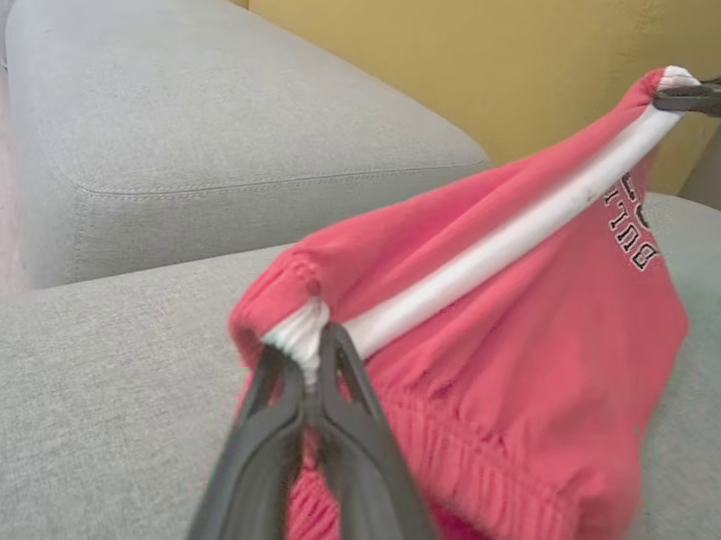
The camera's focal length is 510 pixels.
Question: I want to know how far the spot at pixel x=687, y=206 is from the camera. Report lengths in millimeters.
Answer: Its depth is about 593 millimeters.

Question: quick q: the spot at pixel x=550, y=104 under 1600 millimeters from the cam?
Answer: Yes

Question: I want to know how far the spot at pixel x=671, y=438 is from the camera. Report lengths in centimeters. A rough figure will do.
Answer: 24 centimeters from the camera.

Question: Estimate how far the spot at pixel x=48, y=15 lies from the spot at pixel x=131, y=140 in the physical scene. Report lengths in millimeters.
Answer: It's about 623 millimeters.

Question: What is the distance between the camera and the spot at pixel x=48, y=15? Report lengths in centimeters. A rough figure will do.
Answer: Approximately 88 centimeters.

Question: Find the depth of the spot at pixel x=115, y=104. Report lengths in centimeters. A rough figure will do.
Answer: That's 55 centimeters.

